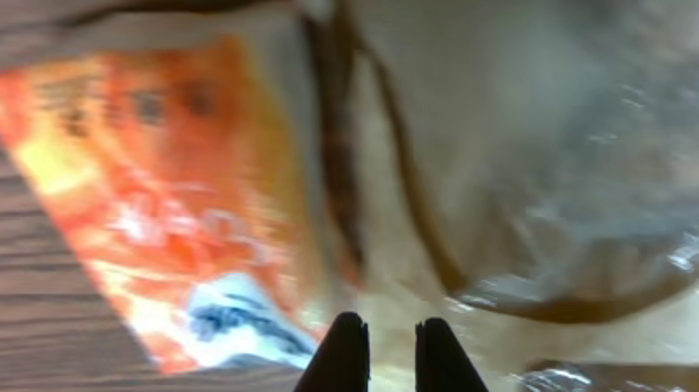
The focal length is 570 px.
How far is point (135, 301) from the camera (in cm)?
10.9
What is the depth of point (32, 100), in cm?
9.0
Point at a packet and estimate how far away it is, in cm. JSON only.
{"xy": [155, 123], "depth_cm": 9.0}
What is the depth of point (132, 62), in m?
0.088
